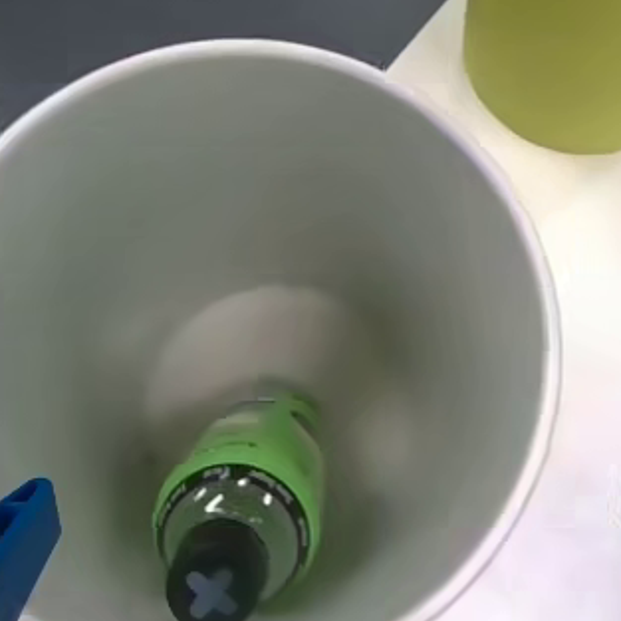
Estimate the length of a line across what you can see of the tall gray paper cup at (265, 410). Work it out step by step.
True span ≈ 20.5 cm
Edges: (9, 131), (445, 606)
Apparent span = √((445 - 9)² + (606 - 131)²) = 645 px
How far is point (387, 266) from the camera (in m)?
0.388
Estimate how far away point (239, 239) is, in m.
0.416
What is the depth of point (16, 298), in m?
0.298
